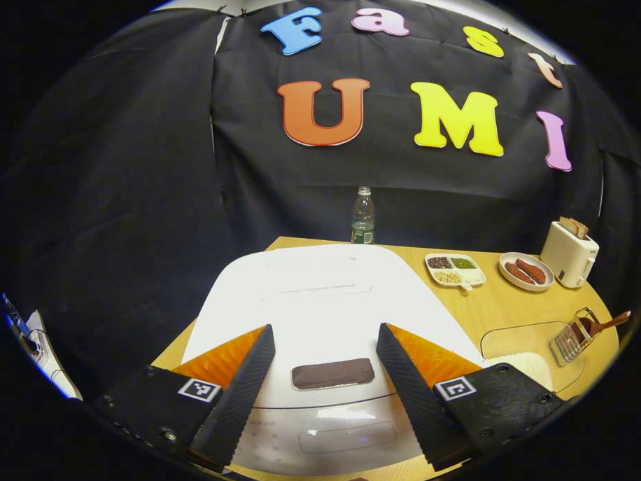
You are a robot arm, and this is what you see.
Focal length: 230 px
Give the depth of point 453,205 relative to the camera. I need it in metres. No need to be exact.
0.66
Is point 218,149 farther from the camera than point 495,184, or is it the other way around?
point 218,149
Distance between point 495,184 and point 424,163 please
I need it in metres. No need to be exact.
0.28
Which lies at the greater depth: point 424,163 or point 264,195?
point 264,195
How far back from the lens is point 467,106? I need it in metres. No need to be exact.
0.50
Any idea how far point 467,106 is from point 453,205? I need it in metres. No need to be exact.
0.42
